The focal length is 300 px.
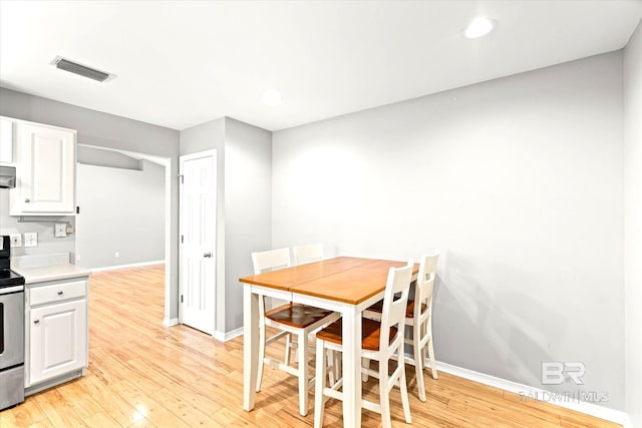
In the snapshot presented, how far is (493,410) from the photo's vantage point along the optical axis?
2150 mm

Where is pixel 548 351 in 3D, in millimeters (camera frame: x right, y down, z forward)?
(1707, 1033, 2260)

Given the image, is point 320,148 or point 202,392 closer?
point 202,392

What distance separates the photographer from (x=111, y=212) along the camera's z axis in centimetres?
718

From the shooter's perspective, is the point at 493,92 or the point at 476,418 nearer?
the point at 476,418

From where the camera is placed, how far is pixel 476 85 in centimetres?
258

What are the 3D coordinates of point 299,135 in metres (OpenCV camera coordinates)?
(-0.27, -0.98, 3.78)

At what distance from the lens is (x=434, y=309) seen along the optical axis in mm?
2744

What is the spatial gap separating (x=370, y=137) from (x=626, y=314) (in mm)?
2418

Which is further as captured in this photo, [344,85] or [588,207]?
[344,85]

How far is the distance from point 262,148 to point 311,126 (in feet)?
2.35

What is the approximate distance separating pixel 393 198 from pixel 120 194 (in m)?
7.09

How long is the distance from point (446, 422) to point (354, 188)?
216 cm

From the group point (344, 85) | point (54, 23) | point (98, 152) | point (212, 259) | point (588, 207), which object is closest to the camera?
point (54, 23)

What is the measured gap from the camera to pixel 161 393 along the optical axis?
92.1 inches

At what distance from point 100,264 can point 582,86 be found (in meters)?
8.74

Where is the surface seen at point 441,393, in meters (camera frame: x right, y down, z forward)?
(0.95, 1.40, 2.35)

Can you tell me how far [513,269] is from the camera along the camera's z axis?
2.39 meters

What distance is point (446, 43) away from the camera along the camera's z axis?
1.99m

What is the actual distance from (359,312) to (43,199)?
2892 mm

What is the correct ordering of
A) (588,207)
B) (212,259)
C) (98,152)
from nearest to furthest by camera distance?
(588,207) < (212,259) < (98,152)

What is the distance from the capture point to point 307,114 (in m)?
3.39

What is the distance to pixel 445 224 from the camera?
2.70 metres
